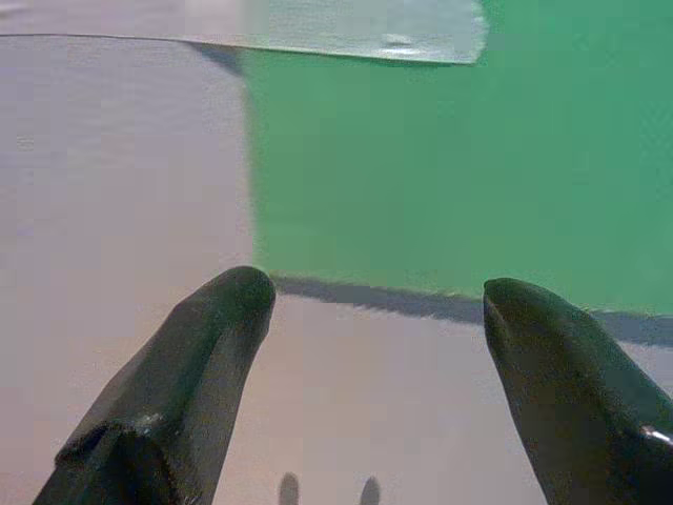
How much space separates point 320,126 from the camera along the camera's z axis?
0.509ft

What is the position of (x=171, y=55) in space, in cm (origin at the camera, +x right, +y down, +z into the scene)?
(-6.3, -7.5, 16.0)

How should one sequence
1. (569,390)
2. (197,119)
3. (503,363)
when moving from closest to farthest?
1. (569,390)
2. (503,363)
3. (197,119)

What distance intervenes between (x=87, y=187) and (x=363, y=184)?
12.8 centimetres

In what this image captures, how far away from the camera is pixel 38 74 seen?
0.568 feet

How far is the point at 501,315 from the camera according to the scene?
91 millimetres

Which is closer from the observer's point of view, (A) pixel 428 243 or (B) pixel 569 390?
(B) pixel 569 390

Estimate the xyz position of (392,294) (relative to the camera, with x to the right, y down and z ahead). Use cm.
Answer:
(2.4, 1.8, 18.5)

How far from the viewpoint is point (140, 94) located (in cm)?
17.1

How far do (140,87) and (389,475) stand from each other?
25.4 cm

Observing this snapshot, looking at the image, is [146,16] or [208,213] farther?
[208,213]

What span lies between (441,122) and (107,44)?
131 millimetres

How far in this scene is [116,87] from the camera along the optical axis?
172mm

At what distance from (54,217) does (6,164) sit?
0.096 ft

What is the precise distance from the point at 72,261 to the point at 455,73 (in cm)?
19.7

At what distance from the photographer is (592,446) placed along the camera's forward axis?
0.204ft

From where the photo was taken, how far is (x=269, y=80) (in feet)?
0.498

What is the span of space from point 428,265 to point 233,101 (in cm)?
10.2

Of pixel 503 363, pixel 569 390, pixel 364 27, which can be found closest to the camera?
pixel 569 390

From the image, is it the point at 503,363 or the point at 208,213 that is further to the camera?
the point at 208,213

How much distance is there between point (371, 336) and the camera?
0.202 m

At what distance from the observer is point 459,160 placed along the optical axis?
156mm

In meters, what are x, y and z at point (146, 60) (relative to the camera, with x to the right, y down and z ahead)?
(-0.074, -0.075, 0.164)
